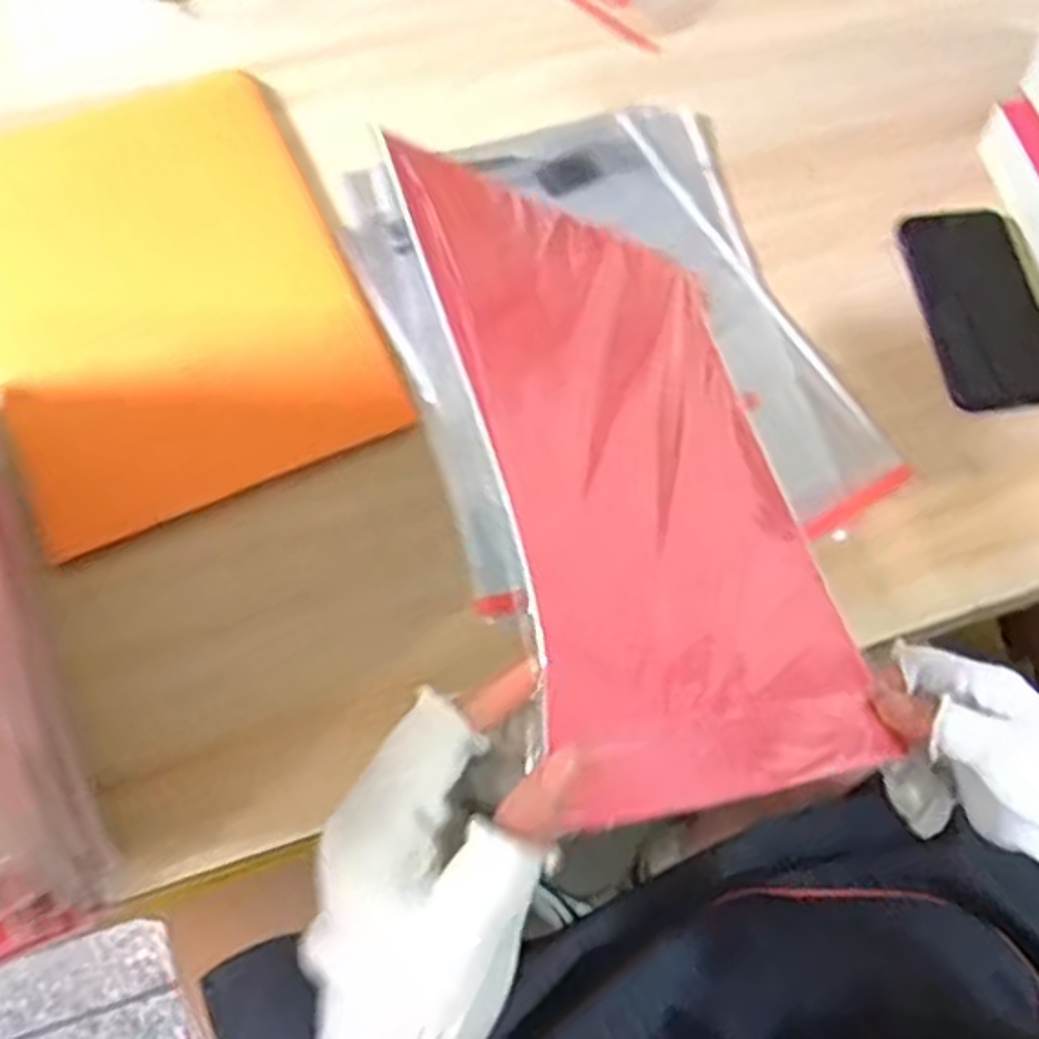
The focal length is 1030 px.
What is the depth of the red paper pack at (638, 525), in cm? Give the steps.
Edges: (403, 138), (587, 832)
Physical size ~ 32.0 cm
Size in pixels = sqrt((587 - 403)**2 + (832 - 138)**2) = 718 px
Distance = focal length * physical size / size in pixels = 1030 * 32.0 / 718 = 45.9 cm
